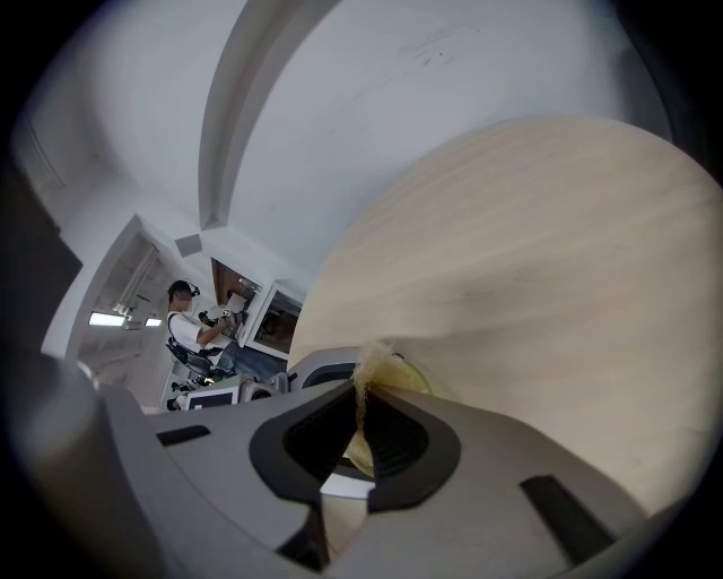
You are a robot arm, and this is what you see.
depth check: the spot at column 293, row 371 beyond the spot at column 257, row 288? No.
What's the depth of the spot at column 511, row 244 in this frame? Approximately 17.1 cm.
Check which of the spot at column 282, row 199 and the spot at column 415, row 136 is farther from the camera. The spot at column 282, row 199.
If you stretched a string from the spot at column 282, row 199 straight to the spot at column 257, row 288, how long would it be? Approximately 89.8 cm.
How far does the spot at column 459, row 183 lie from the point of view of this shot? Approximately 29.7 cm.
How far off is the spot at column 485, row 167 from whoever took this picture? Approximately 26.3 cm.
